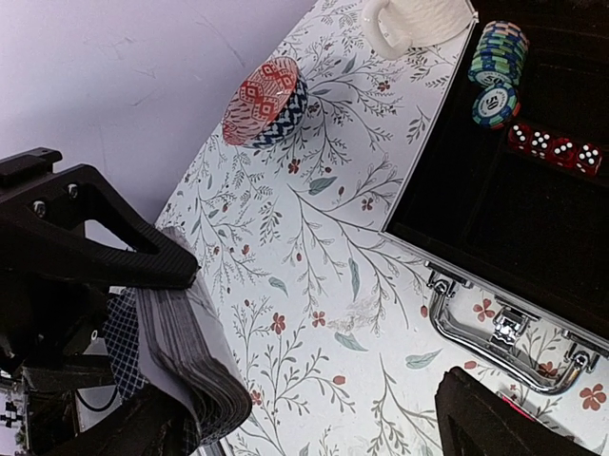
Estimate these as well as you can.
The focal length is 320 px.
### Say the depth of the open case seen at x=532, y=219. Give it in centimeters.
Approximately 17.1 centimeters

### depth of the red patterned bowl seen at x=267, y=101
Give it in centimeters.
Approximately 38.6 centimeters

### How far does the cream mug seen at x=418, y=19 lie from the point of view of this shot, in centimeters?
Approximately 24.2 centimeters

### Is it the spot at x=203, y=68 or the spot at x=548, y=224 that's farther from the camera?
The spot at x=203, y=68

